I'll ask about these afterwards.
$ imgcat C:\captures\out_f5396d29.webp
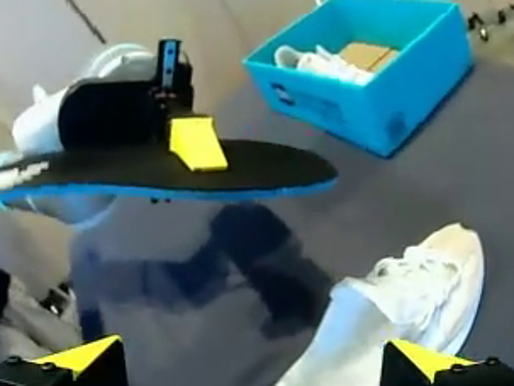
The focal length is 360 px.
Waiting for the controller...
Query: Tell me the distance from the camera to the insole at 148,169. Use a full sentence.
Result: From the lens, the insole at 148,169 is about 0.188 m away.
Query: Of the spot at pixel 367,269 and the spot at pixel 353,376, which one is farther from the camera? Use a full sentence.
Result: In this photo, of the spot at pixel 353,376 and the spot at pixel 367,269, the more distant one is the spot at pixel 367,269.
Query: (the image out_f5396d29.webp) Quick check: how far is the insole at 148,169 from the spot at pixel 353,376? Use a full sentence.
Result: The actual distance between the insole at 148,169 and the spot at pixel 353,376 is close to 0.288 m.
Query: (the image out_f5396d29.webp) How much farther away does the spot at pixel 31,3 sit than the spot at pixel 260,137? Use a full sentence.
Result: Behind the spot at pixel 260,137, at a greater camera distance, sits the spot at pixel 31,3, by 0.419 m.
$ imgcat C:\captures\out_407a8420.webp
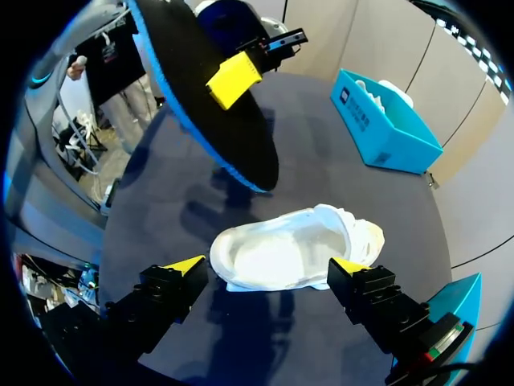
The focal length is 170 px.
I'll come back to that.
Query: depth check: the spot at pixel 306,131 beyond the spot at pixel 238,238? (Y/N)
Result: Y.
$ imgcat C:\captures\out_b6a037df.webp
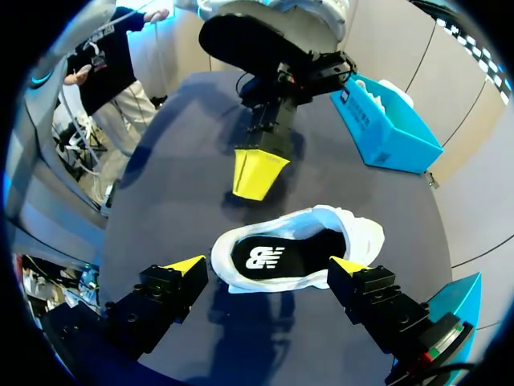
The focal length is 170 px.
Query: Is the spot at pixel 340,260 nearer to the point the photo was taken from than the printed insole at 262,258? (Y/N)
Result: Y.
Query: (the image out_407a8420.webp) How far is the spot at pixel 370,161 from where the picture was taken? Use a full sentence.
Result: Relative to the camera, the spot at pixel 370,161 sits at a depth of 0.387 m.
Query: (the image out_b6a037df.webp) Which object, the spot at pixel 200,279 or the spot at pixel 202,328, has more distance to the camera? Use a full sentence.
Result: Of the two, the spot at pixel 200,279 and the spot at pixel 202,328, the farther is the spot at pixel 202,328.
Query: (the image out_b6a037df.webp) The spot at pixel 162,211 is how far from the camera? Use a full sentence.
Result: From the lens, the spot at pixel 162,211 is about 0.286 m away.
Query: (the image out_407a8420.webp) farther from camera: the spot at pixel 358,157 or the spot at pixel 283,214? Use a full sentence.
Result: Between the spot at pixel 283,214 and the spot at pixel 358,157, the one that lies farther from the camera is the spot at pixel 358,157.
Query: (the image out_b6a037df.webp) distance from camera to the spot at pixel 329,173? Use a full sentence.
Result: The spot at pixel 329,173 is at a depth of 0.369 m.
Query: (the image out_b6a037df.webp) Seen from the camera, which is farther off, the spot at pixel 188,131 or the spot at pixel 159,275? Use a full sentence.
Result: Of the spot at pixel 188,131 and the spot at pixel 159,275, the camera is farther from the spot at pixel 188,131.
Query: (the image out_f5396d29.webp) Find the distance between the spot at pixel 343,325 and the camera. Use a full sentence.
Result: The estimated depth of the spot at pixel 343,325 from the camera is 0.321 m.
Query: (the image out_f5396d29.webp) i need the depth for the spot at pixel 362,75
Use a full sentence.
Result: Relative to the camera, the spot at pixel 362,75 sits at a depth of 0.591 m.
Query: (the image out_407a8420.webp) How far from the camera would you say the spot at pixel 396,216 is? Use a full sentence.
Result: Seen from the camera, the spot at pixel 396,216 lies at a depth of 0.333 m.
